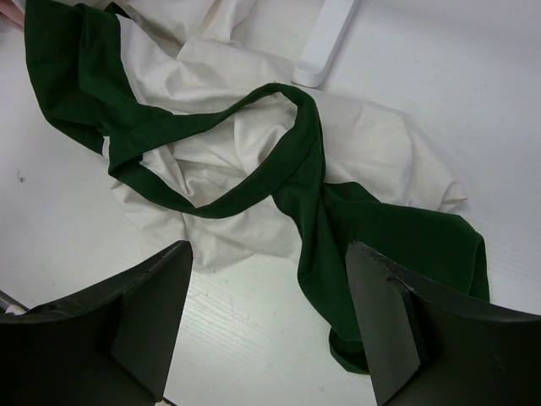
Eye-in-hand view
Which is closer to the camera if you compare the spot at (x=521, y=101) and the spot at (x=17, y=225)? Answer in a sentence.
Between the spot at (x=17, y=225) and the spot at (x=521, y=101), the nearer to the camera turns out to be the spot at (x=521, y=101).
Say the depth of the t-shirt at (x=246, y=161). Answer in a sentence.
The photo places the t-shirt at (x=246, y=161) at a depth of 290mm.
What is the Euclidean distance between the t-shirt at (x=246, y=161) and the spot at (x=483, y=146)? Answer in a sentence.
Measured in 3D, the distance from the t-shirt at (x=246, y=161) to the spot at (x=483, y=146) is 225mm.
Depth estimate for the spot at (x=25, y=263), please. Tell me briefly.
From the lens, the spot at (x=25, y=263) is about 414mm away.
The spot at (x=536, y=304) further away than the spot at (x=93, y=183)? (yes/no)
no
